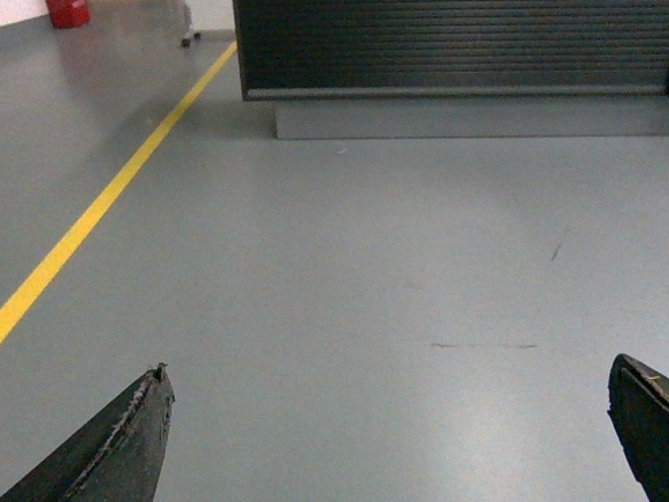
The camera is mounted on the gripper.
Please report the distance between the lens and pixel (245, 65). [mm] I'd say 1666 millimetres.
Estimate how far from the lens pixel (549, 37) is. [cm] I'd estimate 162.3 centimetres.
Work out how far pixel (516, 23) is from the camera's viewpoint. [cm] I'd estimate 160.6 centimetres.
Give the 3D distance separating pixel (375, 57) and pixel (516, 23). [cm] 42.6 centimetres
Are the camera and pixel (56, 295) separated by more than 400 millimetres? yes
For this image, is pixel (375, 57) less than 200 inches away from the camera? yes
